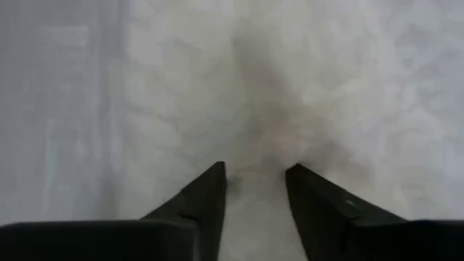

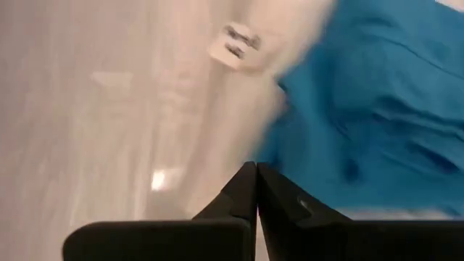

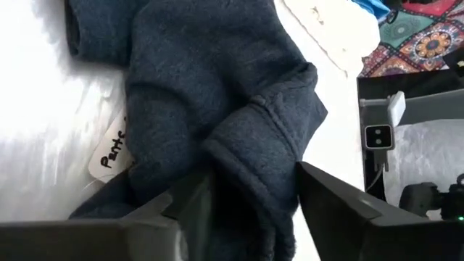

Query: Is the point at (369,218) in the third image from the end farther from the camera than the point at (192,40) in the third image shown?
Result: No.
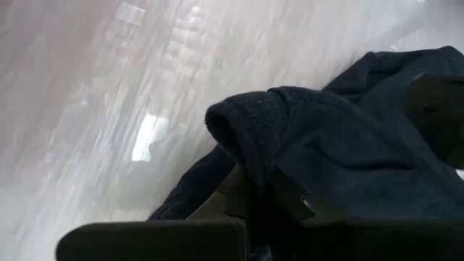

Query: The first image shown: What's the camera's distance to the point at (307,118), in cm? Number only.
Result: 12.5
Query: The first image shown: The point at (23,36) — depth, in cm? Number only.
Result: 11.5
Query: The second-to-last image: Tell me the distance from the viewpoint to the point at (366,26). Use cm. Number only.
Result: 34.3
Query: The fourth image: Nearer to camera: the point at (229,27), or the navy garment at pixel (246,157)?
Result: navy garment at pixel (246,157)
